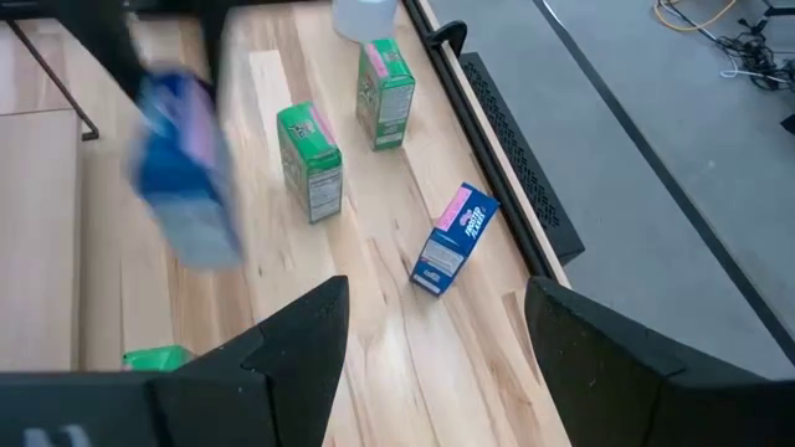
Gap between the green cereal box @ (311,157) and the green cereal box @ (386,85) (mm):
83 mm
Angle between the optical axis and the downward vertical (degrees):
29 degrees
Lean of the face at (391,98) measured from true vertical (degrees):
0 degrees
